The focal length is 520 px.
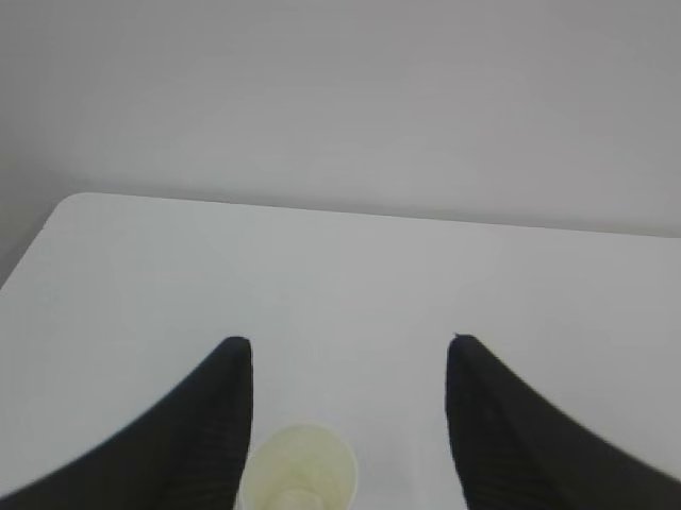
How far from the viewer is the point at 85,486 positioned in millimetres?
68

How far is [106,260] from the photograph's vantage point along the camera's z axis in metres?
0.563

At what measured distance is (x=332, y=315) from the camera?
0.533 meters

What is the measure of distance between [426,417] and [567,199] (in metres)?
0.341

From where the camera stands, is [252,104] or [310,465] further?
[252,104]

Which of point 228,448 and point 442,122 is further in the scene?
point 442,122

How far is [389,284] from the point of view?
1.877 ft

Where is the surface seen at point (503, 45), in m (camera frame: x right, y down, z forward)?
(0.157, -0.185, 0.506)

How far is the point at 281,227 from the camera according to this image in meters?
0.628

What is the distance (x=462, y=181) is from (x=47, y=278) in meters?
0.467

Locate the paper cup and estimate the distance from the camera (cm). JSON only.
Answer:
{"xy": [298, 469], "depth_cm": 38.1}

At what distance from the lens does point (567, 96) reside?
542 mm

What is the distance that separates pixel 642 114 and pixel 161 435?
603 millimetres

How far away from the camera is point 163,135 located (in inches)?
23.82

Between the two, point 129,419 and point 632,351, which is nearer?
point 129,419

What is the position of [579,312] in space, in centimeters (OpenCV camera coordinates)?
(25.4, 8.0, 56.2)

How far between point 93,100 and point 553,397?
0.557m

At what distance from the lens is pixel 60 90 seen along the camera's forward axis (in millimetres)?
566
